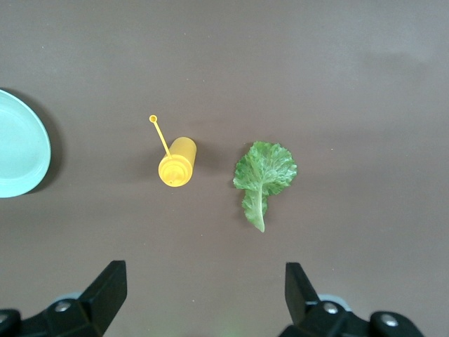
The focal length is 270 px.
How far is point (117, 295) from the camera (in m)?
0.138
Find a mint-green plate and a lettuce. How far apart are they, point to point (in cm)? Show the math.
Mint-green plate: pixel (25, 150), depth ≈ 49.1 cm
Lettuce: pixel (265, 170), depth ≈ 51.2 cm
Difference in the image plane ≈ 44.2 cm
Depth difference = 51.2 - 49.1 = 2.1 cm
Total distance = √(difference in the image plane² + depth difference²) = √(44.2² + 2.1²) = 44.2 cm
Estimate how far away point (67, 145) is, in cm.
49.9
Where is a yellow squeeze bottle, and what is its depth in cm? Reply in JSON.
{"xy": [177, 164], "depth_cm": 36.6}
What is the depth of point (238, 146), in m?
0.518
